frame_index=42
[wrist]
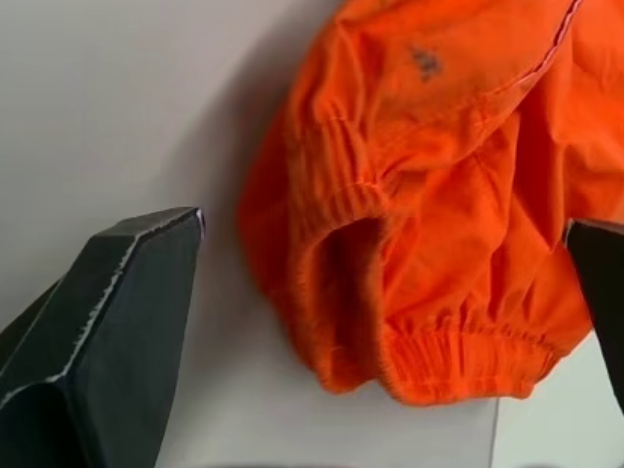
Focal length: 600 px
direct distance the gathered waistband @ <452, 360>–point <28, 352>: 16 cm
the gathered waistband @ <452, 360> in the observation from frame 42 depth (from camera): 20 cm
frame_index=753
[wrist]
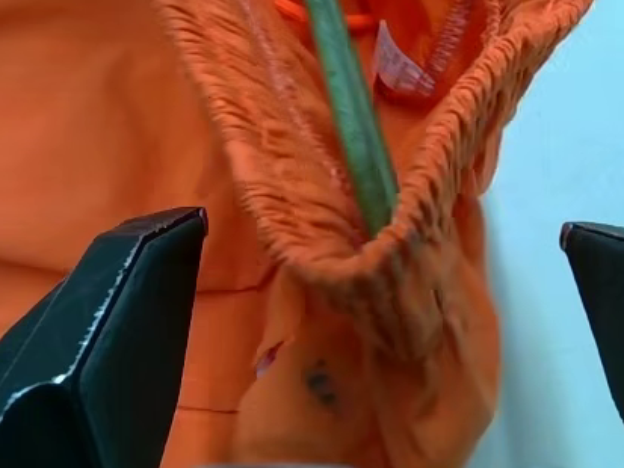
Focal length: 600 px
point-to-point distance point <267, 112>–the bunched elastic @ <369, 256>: 3 cm
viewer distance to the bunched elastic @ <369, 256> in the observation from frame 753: 8 cm
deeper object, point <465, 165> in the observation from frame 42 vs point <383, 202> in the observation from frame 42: point <465, 165> in the observation from frame 42
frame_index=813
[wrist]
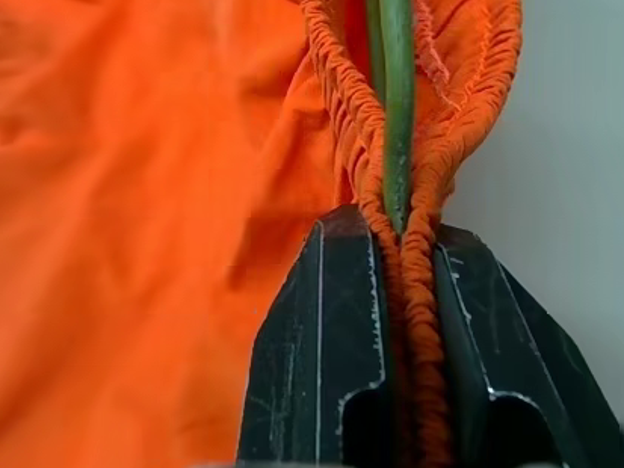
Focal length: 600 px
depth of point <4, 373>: 20 cm
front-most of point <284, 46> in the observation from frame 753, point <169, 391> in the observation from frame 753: point <169, 391> in the observation from frame 753
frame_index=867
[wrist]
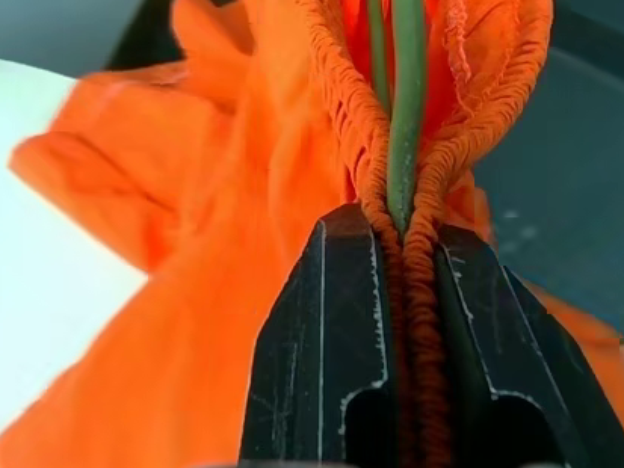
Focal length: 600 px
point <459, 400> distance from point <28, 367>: 29 cm
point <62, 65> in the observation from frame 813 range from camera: 25 cm
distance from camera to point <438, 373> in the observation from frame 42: 20 cm
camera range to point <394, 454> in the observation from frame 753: 10 cm
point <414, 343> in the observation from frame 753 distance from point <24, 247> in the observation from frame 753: 10 cm
